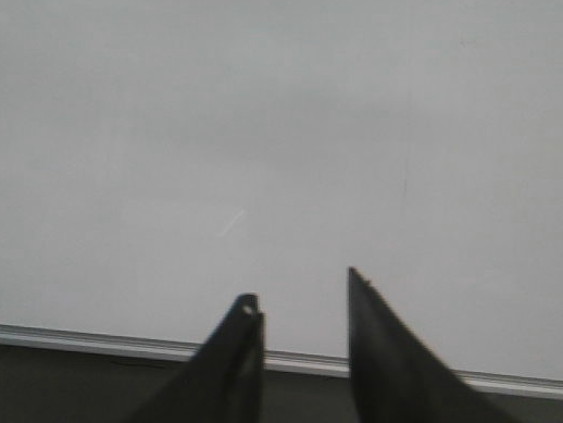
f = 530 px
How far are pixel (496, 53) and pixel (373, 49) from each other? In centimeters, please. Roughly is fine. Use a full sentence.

The distance separating pixel (496, 53) and pixel (373, 49) is roughly 7cm.

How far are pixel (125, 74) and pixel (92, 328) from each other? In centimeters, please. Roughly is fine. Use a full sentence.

The distance separating pixel (125, 74) and pixel (92, 328) is roughly 20cm.

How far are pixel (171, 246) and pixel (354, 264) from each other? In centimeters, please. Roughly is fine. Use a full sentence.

The distance separating pixel (171, 246) and pixel (354, 264) is roughly 13cm.

